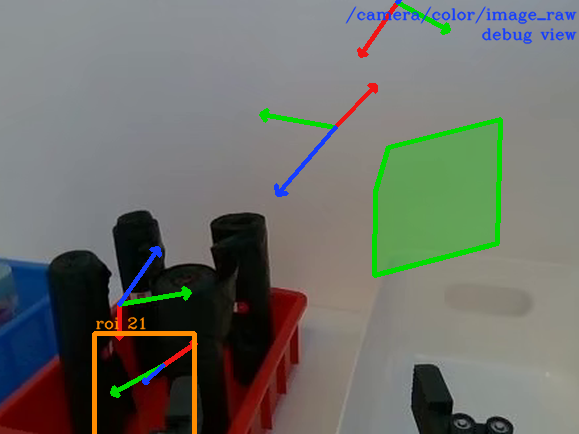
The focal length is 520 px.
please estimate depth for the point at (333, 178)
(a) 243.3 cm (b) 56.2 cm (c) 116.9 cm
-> b
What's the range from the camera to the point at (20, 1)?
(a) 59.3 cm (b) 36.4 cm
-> a
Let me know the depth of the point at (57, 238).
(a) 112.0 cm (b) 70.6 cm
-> b
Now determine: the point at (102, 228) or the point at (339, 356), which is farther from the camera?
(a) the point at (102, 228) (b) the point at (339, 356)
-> a
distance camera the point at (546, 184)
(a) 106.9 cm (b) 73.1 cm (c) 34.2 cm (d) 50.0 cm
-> d
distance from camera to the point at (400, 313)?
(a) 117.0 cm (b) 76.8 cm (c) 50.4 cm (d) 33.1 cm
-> c
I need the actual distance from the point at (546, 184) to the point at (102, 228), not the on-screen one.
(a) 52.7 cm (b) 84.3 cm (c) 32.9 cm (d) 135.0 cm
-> a
